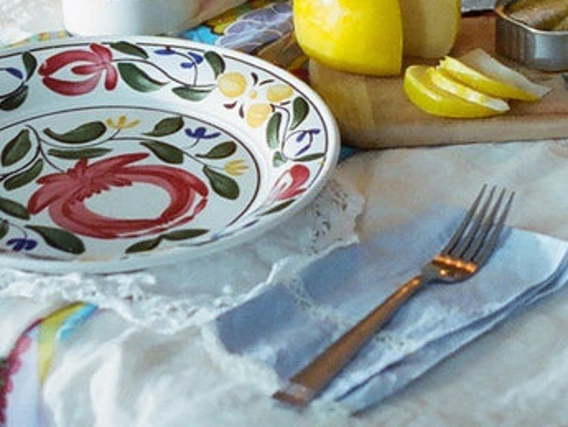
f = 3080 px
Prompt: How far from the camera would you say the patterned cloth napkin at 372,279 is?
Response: It's roughly 1.54 m from the lens.

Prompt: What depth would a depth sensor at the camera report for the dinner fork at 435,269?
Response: It's 1.54 m away.

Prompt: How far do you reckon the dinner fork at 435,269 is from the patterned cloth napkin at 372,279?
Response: They're about 0.03 m apart.

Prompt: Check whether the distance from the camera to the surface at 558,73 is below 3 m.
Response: yes

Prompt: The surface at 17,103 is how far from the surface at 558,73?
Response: It's about 0.30 m.

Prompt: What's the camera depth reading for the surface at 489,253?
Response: The camera is 1.55 m from the surface at 489,253.

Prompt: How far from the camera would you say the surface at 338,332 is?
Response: Approximately 1.50 m.

